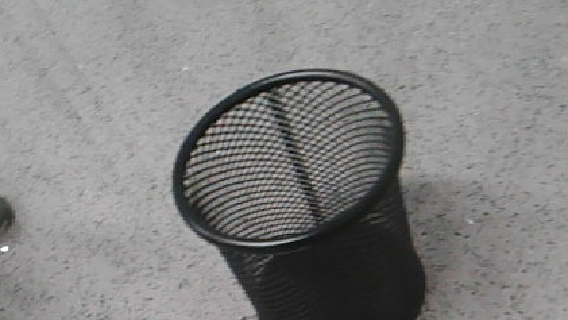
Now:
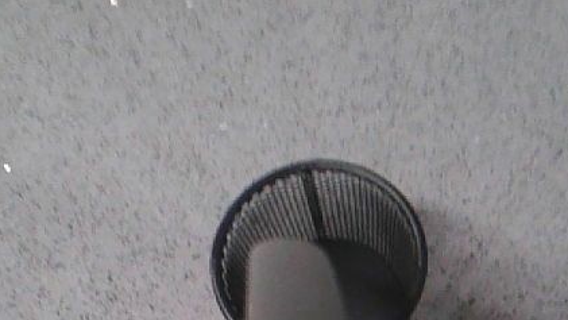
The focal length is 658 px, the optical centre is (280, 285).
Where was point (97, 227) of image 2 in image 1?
[92, 257]
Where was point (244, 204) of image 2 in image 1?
[209, 128]
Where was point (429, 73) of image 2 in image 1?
[418, 73]
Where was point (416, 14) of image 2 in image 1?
[399, 33]
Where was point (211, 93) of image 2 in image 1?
hidden
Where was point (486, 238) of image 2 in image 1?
[500, 194]
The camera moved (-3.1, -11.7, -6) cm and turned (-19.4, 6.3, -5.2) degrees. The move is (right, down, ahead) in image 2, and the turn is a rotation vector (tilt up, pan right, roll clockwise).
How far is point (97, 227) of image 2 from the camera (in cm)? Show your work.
Same point in image 1: (92, 257)
Lens distortion: small
Without the rotation = (92, 257) rotated by (19.4, -6.3, 5.2) degrees = (6, -8)
Parallax in y = -8 − 227 = -235 px
Pixels from centre = -8 − 285 = -293 px
Depth = (focal length × move down − pixels from centre × move ahead) / parallax = (658 × (-11.7) − (-293) × (-6)) / (-235) = (-7698.6 − 1758) / (-235) = -9456.6 / (-235) = 40.2 cm
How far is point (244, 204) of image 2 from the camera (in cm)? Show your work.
Same point in image 1: (209, 128)
Lens distortion: small
Without the rotation = (209, 128) rotated by (19.4, -6.3, 5.2) degrees = (145, -156)
Parallax in y = -156 − 204 = -360 px
Pixels from centre = -156 − 285 = -441 px
Depth = (focal length × move down − pixels from centre × move ahead) / parallax = (658 × (-11.7) − (-441) × (-6)) / (-360) = (-7698.6 − 2646) / (-360) = -10344.6 / (-360) = 28.7 cm
